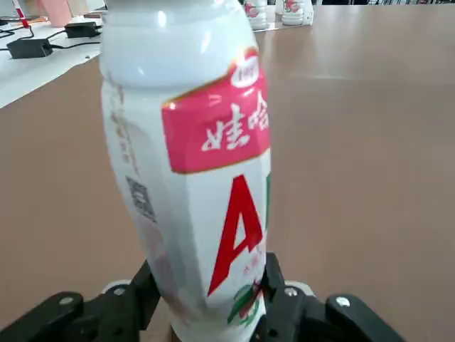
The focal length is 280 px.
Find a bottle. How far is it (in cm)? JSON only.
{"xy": [185, 117], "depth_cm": 6.5}
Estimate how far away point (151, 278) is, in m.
0.127
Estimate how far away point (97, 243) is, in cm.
22.7
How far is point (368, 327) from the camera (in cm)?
8.6
